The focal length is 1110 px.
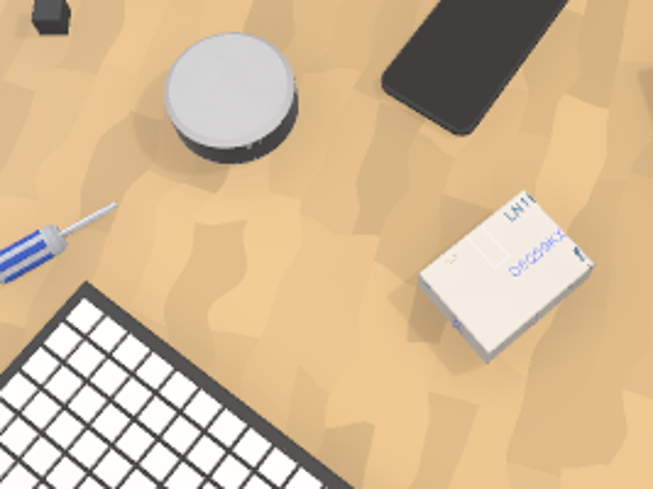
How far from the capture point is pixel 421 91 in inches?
29.26

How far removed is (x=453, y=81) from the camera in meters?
0.744

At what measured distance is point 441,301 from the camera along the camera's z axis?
2.224 ft

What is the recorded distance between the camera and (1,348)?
2.349ft

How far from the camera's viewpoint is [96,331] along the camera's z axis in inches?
27.42

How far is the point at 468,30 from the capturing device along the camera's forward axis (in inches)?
29.77
